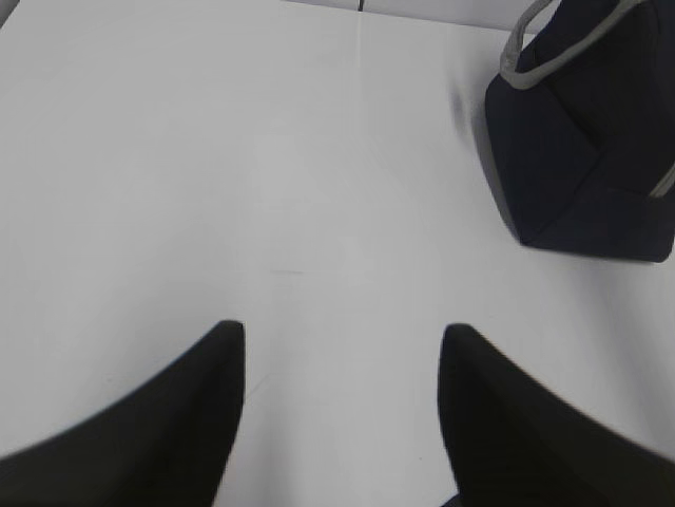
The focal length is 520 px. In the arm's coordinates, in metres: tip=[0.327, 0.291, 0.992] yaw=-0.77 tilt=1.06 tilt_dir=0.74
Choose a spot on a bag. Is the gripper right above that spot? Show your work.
Bag: at (591, 148)
Where the gripper would land: below the picture
Gap right in the picture ≈ 0.216 m
Gap up in the picture ≈ 0.270 m
Picture right, in the arm's axes = (cos(yaw), sin(yaw)) = (cos(-0.77), sin(-0.77)) = (0.718, -0.696)
Picture up, in the arm's axes = (-sin(yaw), cos(yaw)) = (0.696, 0.718)
Move = gap right * picture right + gap up * picture up = 0.216 * (0.718, -0.696) + 0.270 * (0.696, 0.718) = (0.343, 0.044) m
Target = tip + move = (0.327, 0.291) + (0.343, 0.044) = (0.670, 0.335) m
Length of the move = sqrt(0.343^2 + 0.044^2) = 0.346 m
Lined up (within 0.02 m)? 0.346 >= 0.02, so no
